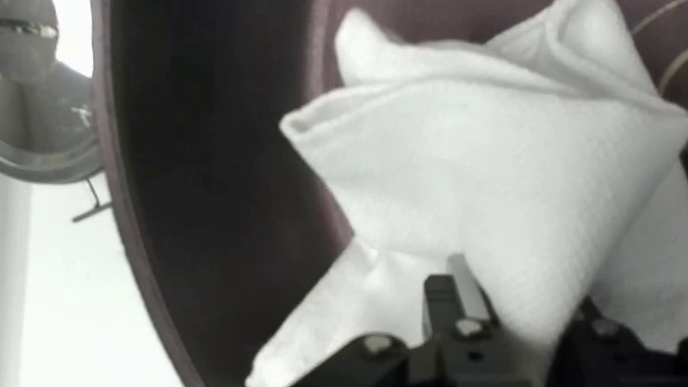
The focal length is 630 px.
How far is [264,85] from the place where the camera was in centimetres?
20.4

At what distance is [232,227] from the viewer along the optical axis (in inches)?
7.95

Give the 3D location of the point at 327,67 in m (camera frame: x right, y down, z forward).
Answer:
(-0.005, -0.040, 0.204)

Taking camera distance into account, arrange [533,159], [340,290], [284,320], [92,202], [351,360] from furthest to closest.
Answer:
[92,202] → [284,320] → [340,290] → [533,159] → [351,360]

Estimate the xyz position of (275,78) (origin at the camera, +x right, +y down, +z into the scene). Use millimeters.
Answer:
(-21, -36, 205)

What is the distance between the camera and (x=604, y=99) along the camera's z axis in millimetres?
132

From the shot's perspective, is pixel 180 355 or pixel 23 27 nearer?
pixel 180 355

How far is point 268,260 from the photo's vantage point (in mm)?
206

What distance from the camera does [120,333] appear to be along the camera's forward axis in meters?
0.27

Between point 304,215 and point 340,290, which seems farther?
point 304,215

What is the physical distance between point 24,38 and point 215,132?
0.07 meters

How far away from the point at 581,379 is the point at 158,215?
0.12 m

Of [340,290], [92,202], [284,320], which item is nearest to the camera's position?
[340,290]

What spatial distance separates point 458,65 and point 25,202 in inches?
8.36

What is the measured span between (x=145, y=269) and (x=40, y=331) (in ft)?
0.48

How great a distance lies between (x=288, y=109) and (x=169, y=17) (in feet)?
0.15

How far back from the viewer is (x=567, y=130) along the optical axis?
13.3cm

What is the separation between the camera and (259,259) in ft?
0.67

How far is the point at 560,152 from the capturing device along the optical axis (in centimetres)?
13.3

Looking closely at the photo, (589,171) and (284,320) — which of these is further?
(284,320)

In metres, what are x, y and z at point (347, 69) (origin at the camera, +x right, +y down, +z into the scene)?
(0.001, -0.033, 0.170)

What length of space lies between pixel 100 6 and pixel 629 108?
0.13 meters

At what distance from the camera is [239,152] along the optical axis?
0.20 meters
